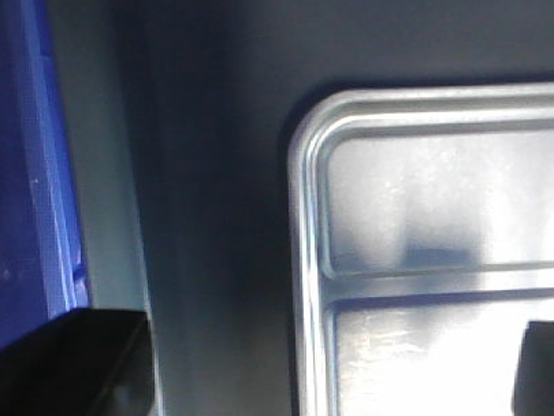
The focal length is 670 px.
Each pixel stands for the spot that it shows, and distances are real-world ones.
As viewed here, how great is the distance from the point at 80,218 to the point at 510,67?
0.099 meters

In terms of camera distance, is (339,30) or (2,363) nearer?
(2,363)

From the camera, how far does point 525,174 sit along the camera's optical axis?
0.150m

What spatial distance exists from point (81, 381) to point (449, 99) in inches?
3.73

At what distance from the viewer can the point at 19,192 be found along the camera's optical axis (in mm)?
165

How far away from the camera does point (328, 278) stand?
0.155 metres

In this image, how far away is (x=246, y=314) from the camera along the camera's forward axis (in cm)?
16.0

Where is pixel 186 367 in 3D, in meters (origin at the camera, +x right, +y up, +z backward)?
(-0.022, -0.038, -0.164)

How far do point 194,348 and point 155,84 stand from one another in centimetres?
6.2

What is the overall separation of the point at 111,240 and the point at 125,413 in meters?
0.058

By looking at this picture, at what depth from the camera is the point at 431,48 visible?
0.475 ft

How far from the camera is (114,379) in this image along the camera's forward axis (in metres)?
0.096

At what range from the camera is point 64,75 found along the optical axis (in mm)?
145

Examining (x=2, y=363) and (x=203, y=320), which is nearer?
(x=2, y=363)

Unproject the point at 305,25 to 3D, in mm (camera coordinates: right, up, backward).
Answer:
(6, 39, -145)

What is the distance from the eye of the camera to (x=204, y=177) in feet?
0.504

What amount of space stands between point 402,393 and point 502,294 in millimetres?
34

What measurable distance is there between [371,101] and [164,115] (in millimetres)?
45

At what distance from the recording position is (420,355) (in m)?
0.159

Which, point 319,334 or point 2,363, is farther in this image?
point 319,334

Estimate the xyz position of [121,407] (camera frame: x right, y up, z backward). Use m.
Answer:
(-0.022, -0.029, -0.098)
